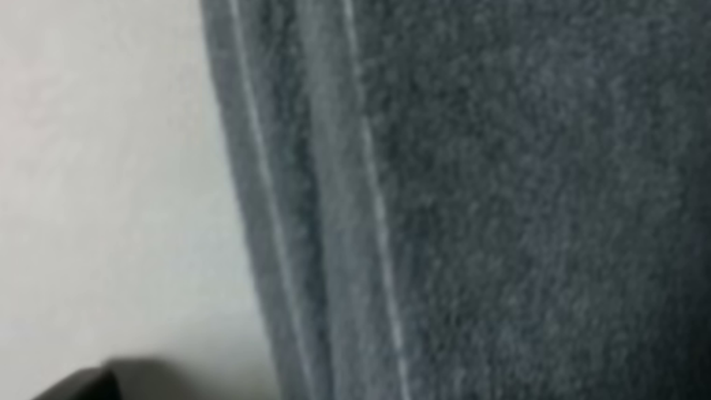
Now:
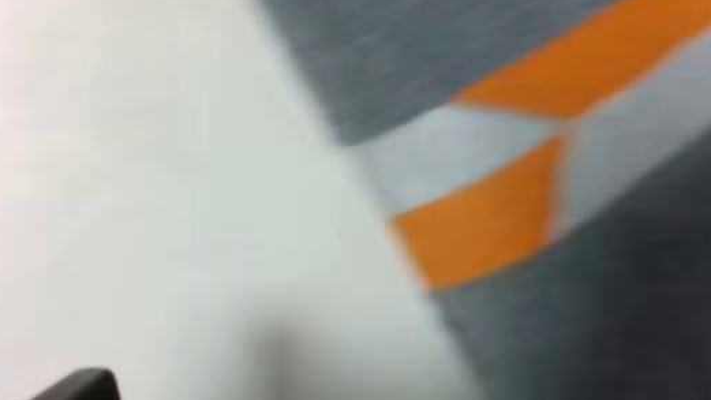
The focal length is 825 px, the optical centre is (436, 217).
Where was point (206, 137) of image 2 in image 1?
out of view
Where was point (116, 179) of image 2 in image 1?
out of view
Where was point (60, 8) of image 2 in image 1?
out of view
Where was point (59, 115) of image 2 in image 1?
out of view
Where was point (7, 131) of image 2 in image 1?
out of view
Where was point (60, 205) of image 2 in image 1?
out of view
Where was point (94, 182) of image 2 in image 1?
out of view
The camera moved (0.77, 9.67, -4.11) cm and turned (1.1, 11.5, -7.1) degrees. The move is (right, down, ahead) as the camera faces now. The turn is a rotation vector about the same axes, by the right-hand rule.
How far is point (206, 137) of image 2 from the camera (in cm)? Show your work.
In image 1: out of view, so can't triangulate
Depth ≈ 17.0 cm
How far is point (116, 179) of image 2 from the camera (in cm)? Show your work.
In image 1: out of view, so can't triangulate
Depth ≈ 16.7 cm
